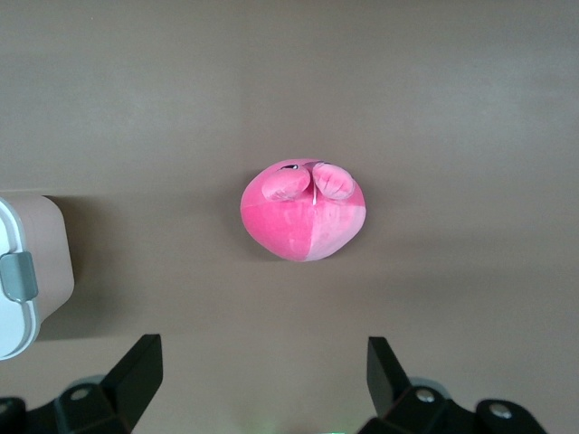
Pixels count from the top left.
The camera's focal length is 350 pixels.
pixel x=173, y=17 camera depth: 0.543 m
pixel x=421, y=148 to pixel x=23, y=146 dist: 0.656 m
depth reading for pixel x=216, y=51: 0.552 m
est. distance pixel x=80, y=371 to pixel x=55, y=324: 0.099 m
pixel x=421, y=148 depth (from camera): 0.582 m
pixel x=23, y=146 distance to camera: 0.570 m
